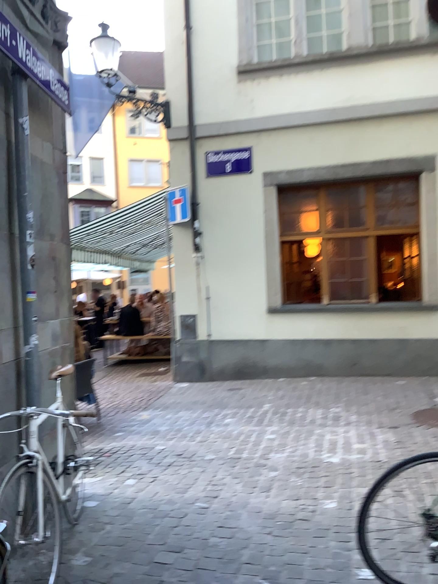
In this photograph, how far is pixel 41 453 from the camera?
7.34 ft

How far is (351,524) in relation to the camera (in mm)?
2801

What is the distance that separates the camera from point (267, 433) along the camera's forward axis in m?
4.72

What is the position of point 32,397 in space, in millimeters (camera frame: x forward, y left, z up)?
(2832, 1086, -650)

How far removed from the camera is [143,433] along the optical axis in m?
4.98

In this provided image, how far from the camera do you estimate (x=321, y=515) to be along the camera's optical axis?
2.90 m

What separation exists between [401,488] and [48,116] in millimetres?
3387

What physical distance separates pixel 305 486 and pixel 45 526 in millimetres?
1870

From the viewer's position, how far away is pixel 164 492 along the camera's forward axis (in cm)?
335

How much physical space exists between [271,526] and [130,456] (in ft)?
5.91

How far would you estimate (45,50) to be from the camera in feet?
10.7

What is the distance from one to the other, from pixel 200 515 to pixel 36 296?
1697 millimetres

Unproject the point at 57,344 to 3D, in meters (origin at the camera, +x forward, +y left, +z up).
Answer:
(3.18, 1.06, -0.39)

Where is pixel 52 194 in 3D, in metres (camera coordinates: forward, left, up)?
(3.27, 1.11, 0.62)

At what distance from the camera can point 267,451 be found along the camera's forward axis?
417 cm

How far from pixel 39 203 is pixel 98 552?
206 centimetres

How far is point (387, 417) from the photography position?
497cm
